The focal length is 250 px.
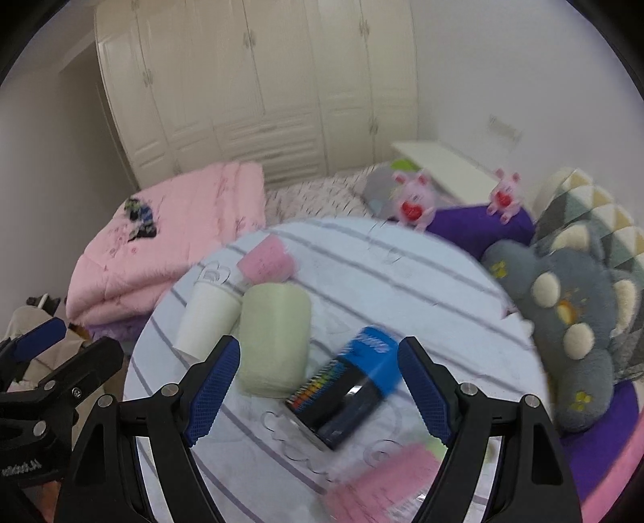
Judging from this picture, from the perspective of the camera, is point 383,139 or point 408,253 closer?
point 408,253

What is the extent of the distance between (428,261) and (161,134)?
1.995 metres

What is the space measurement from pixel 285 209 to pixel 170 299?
40.75 inches

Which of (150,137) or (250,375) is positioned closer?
(250,375)

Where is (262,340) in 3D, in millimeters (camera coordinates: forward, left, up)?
(220, 51, -59)

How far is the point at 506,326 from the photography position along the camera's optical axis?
24.6 cm

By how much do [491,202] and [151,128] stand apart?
2134mm

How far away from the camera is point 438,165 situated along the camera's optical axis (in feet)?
3.753

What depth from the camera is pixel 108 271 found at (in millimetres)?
675

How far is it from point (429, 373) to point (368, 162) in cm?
204.9

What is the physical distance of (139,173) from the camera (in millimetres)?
1530

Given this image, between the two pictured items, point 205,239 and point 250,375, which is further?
point 205,239

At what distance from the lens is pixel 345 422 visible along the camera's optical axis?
0.556 feet

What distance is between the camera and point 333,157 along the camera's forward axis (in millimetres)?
1791

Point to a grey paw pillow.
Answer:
(563,322)

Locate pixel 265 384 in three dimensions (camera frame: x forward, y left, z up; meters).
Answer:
(0.203, 0.047, -0.096)

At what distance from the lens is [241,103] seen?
1.382 metres

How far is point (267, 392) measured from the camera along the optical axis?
22.0 cm
